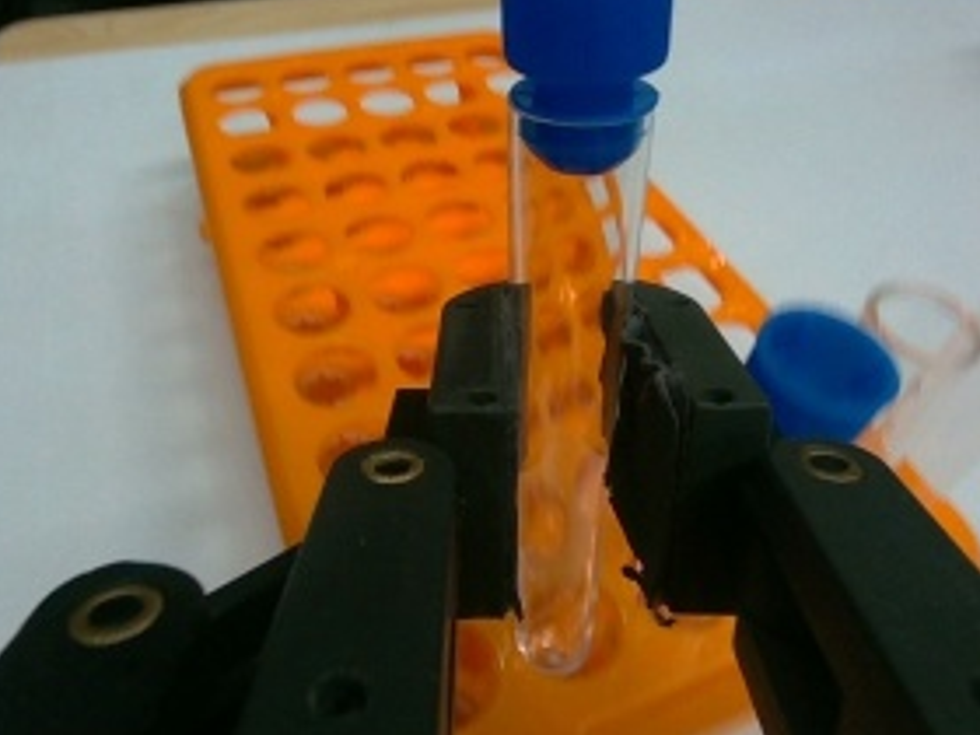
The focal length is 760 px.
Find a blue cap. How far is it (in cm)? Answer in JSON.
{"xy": [824, 376], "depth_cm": 7.6}
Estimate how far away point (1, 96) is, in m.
0.33
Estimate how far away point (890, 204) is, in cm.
31.1
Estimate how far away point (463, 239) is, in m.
0.20
